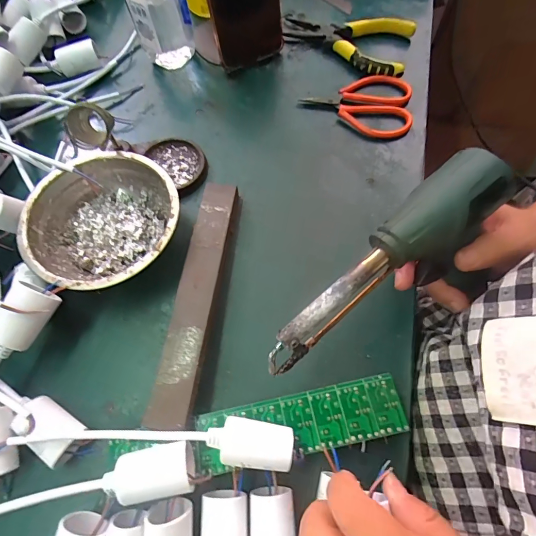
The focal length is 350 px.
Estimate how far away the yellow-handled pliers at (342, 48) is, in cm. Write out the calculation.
Opposite edges: (283, 27), (413, 35)
Physical span parallel to the image plane ≈ 14.9 cm
Span in the image = √((413 − 283)² + (35 − 27)²) = 130 px
Depth = focal length × physical span / span in the image = 350 × 14.9 / 130 = 40.1 cm
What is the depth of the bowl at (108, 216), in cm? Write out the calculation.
Opposite edges: (18, 222), (178, 220)
Physical span parallel to the image plane ≈ 13.9 cm
Span in the image = √((178 − 18)² + (222 − 220)²) = 160 px
Depth = focal length × physical span / span in the image = 350 × 13.9 / 160 = 30.4 cm
